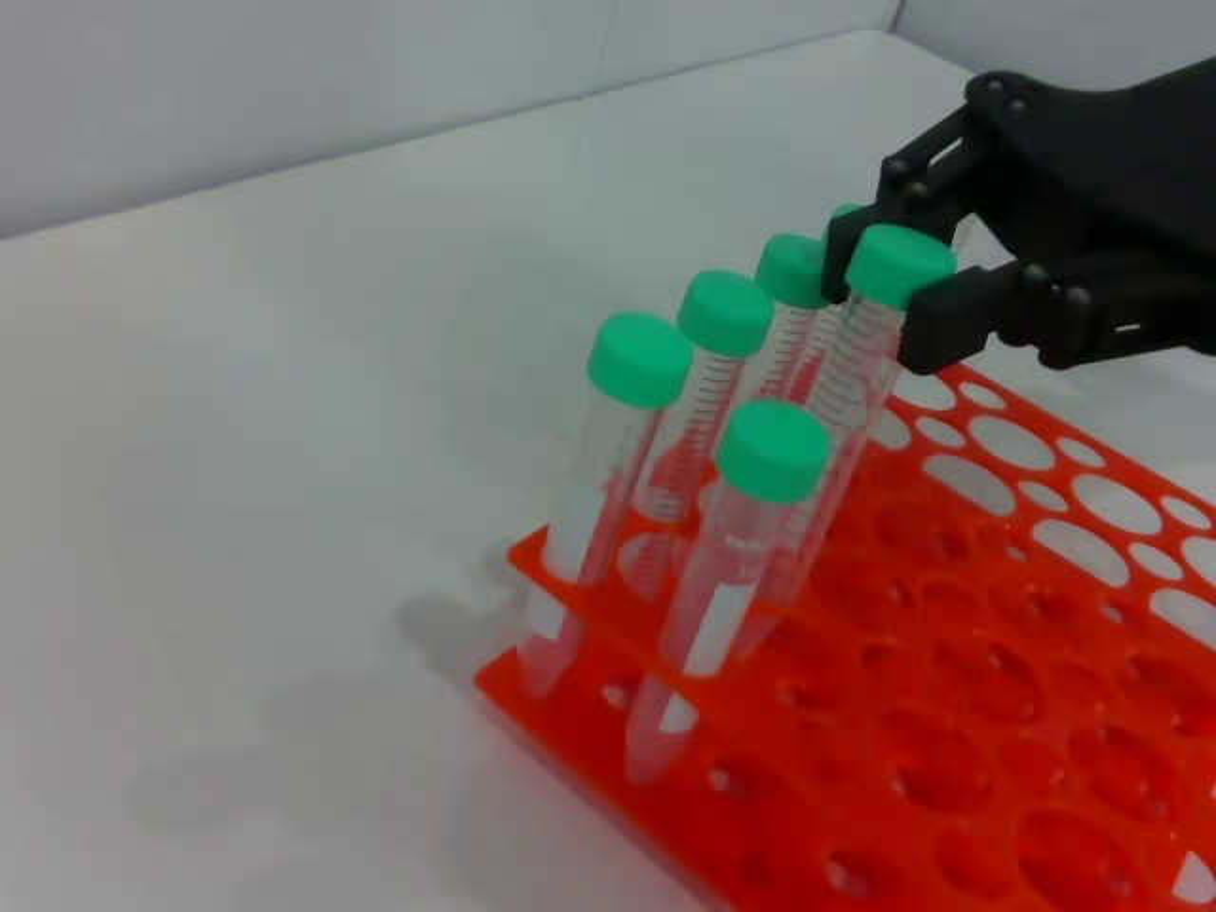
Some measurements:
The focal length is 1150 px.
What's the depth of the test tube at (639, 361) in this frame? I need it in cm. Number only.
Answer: 23
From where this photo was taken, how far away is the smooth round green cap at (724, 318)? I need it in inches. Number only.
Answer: 10
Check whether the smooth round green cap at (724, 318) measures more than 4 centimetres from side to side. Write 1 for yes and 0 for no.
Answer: 0
